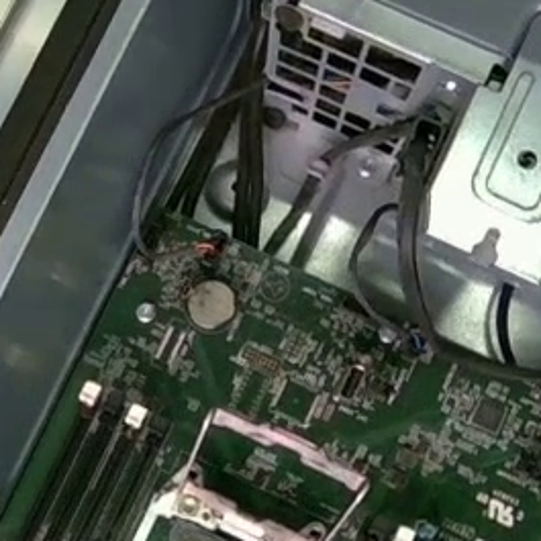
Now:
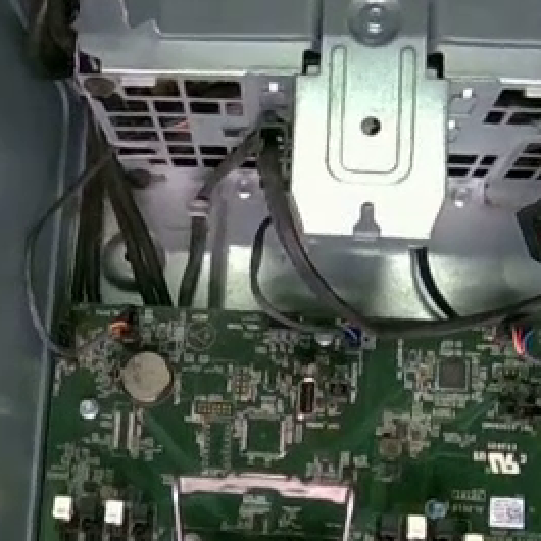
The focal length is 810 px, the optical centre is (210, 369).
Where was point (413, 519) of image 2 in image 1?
[403, 530]
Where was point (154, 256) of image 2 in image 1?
[259, 196]
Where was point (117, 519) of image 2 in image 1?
[135, 423]
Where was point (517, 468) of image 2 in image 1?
[511, 522]
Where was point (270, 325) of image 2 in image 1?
[343, 303]
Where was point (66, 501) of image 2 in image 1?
[95, 388]
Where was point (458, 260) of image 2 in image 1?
[534, 313]
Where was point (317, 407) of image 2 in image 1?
[356, 395]
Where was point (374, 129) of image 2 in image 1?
[529, 164]
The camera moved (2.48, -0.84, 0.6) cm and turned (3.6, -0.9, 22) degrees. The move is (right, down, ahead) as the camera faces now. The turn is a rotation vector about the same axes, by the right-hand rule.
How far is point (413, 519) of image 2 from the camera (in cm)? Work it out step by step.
In image 1: (403, 530)
Lens distortion: small
With the camera's turn undone = (403, 530) rotated by (-3.6, 0.9, -22) degrees = (475, 495)
Parallax in x = 475 − 413 = 62 px
Pixels from centre = 475 − 210 = 265 px
Depth = (focal length × move right − pixels from centre × move ahead) ÷ parallax = (810 × 2.48 − 265 × 0.6) ÷ 62 = (2008.8 − 159) ÷ 62 = 1849.8 ÷ 62 = 29.8 cm
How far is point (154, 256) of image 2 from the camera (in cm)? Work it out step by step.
In image 1: (259, 196)
Lens distortion: small
With the camera's turn undone = (259, 196) rotated by (-3.6, 0.9, -22) degrees = (213, 239)
Parallax in x = 213 − 154 = 59 px
Pixels from centre = 213 − 210 = 3 px
Depth = (focal length × move right − pixels from centre × move ahead) ÷ parallax = (810 × 2.48 − 3 × 0.6) ÷ 59 = (2008.8 − 1.8) ÷ 59 = 2007 ÷ 59 = 34.0 cm
